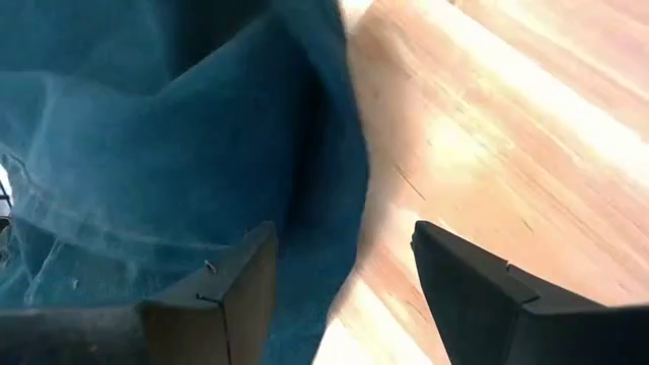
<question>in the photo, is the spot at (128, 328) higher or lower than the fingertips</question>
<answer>lower</answer>
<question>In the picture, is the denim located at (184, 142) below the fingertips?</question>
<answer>no</answer>
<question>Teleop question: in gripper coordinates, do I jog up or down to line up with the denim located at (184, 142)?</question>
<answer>up</answer>
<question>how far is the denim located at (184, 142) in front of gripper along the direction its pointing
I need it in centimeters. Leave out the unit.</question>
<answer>4.5</answer>
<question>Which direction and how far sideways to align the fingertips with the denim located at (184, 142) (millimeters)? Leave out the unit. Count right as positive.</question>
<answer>-72</answer>
